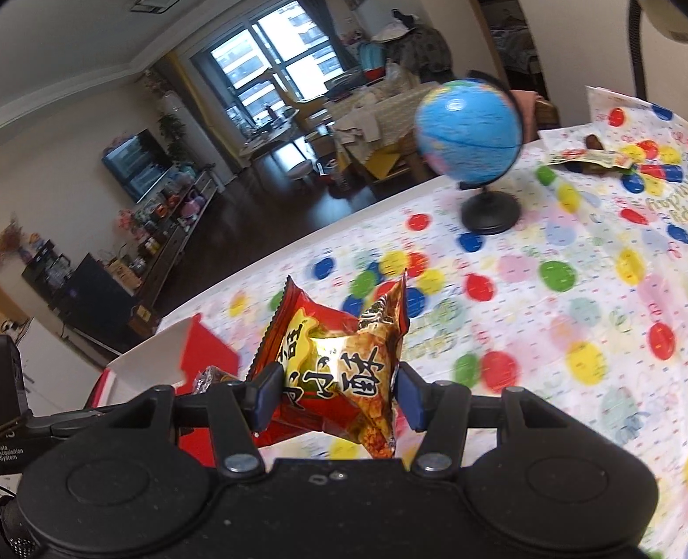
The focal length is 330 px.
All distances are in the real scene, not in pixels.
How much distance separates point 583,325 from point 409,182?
1.887m

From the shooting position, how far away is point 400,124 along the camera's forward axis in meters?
1.765

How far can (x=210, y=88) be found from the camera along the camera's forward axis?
397.4 centimetres

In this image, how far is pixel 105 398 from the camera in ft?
1.492

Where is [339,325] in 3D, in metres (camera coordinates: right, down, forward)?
(-0.002, 0.020, 0.145)

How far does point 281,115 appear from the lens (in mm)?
3741

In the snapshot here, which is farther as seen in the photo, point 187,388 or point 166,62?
point 166,62

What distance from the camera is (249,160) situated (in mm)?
3319

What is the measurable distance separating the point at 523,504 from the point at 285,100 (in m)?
4.891

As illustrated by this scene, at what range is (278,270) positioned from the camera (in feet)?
2.026

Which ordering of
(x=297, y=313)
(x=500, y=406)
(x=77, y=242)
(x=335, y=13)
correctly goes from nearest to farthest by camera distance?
(x=500, y=406)
(x=297, y=313)
(x=77, y=242)
(x=335, y=13)

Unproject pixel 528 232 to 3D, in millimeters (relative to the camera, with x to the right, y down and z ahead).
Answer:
(249, -66, 391)

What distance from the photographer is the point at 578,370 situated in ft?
0.800

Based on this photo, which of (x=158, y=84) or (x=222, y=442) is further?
(x=158, y=84)

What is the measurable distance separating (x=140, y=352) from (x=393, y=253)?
0.459 meters

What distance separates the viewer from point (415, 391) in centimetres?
10.0

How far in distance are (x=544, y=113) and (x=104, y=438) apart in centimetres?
89.2
